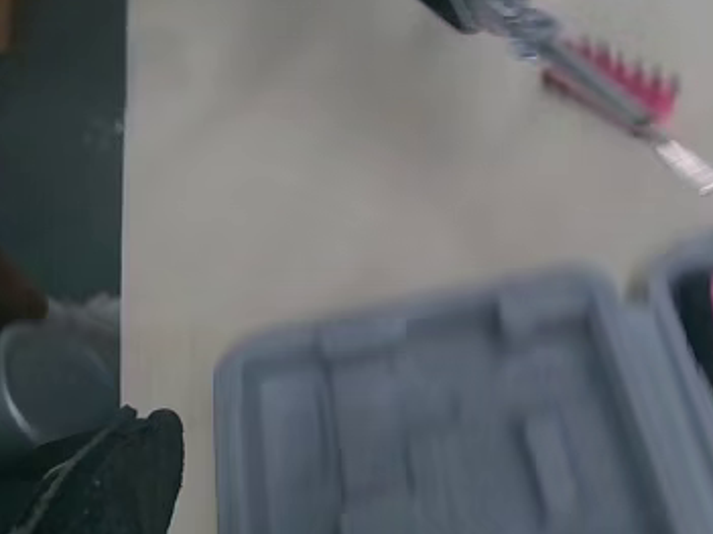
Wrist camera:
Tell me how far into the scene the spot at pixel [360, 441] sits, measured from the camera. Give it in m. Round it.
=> Depth: 0.22 metres.
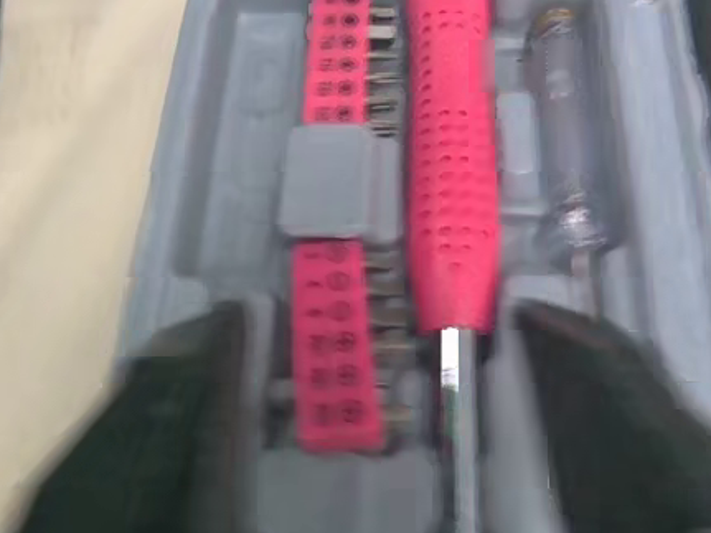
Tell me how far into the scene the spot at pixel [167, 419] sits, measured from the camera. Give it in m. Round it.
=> Depth: 0.07 metres.
